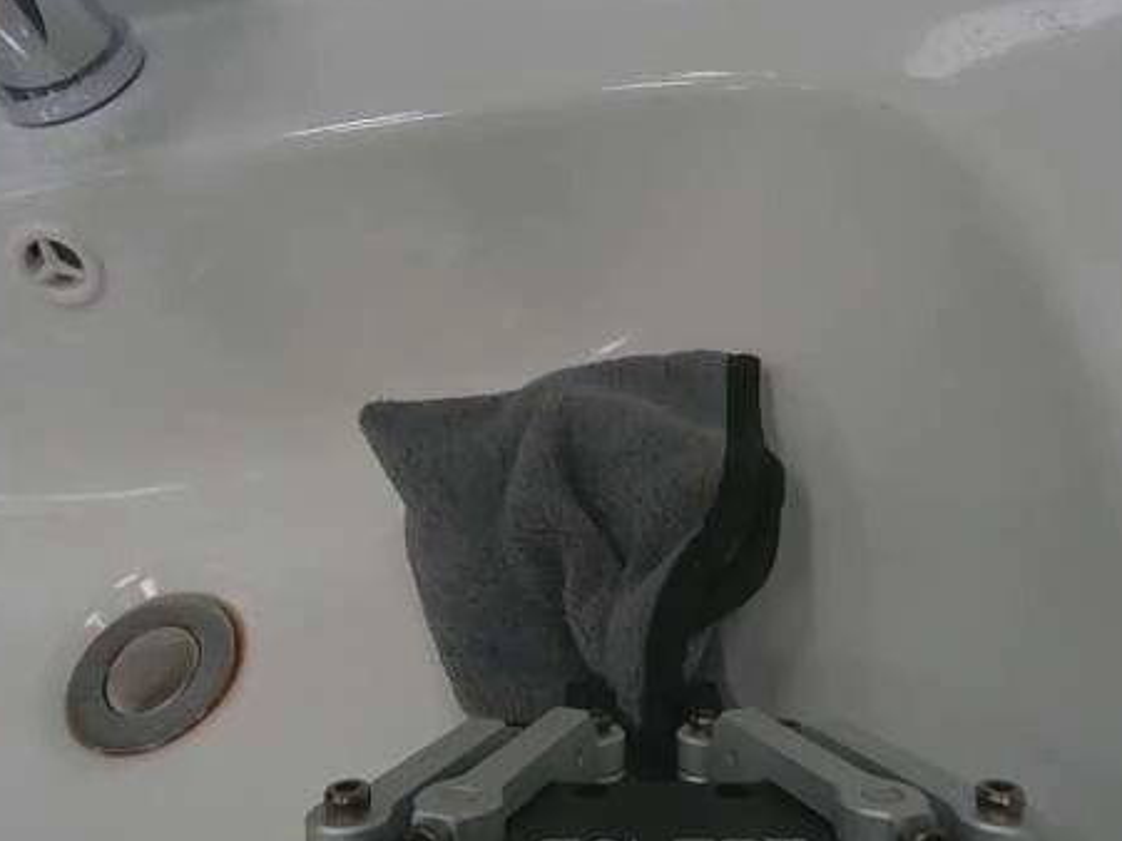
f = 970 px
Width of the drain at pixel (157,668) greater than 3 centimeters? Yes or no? yes
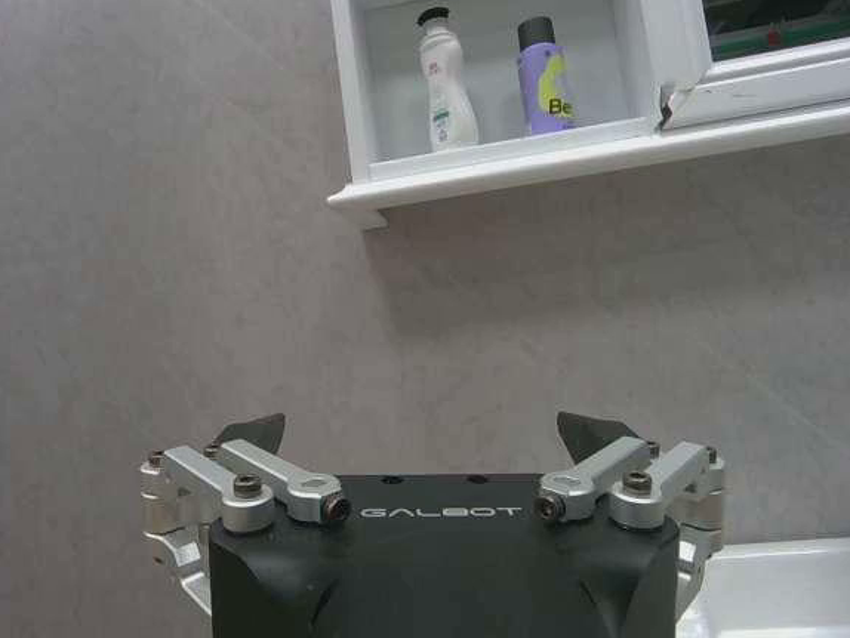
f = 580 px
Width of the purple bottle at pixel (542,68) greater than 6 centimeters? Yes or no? no
